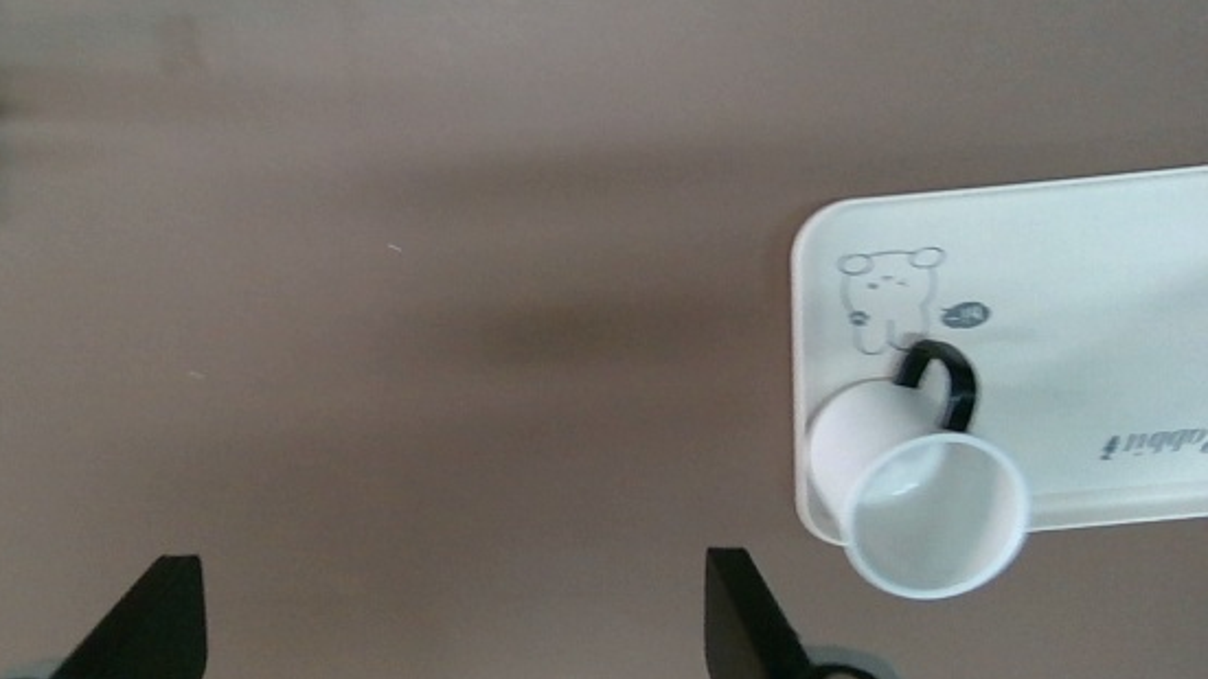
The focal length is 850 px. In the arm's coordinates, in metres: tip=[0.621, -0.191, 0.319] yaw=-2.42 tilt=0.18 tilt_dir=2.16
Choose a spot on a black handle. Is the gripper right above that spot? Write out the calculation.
Black handle: at (924, 351)
Going straight down, the gripper lands at: (508, 206)
Offset right in the picture ≈ 0.239 m
Offset up in the picture ≈ -0.087 m
Picture right, in the arm's axes = (cos(yaw), sin(yaw)) = (cos(-2.42), sin(-2.42)) = (-0.751, -0.661)
Picture up, in the arm's axes = (-sin(yaw), cos(yaw)) = (0.661, -0.751)
Move = offset right · picture right + offset up · picture up = 0.239 · (-0.751, -0.661) + (-0.087) · (0.661, -0.751) = (-0.237, -0.093) m
Target = tip + move = (0.621, -0.191) + (-0.237, -0.093) = (0.384, -0.284) m
Distance to move = √((-0.237)² + (-0.093)²) = 0.255 m
Lined up (within 0.02 m)? 0.255 ≥ 0.02, so no
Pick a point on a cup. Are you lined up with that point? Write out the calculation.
Cup: at (928, 502)
Going straight down, the gripper lands at: (508, 206)
Offset right in the picture ≈ 0.244 m
Offset up in the picture ≈ -0.176 m
Picture right, in the arm's axes = (cos(yaw), sin(yaw)) = (cos(-2.42), sin(-2.42)) = (-0.751, -0.661)
Picture up, in the arm's axes = (-sin(yaw), cos(yaw)) = (0.661, -0.751)
Move = offset right · picture right + offset up · picture up = 0.244 · (-0.751, -0.661) + (-0.176) · (0.661, -0.751) = (-0.300, -0.029) m
Target = tip + move = (0.621, -0.191) + (-0.300, -0.029) = (0.321, -0.220) m
Distance to move = √((-0.300)² + (-0.029)²) = 0.301 m
Lined up (within 0.02 m)? 0.301 ≥ 0.02, so no
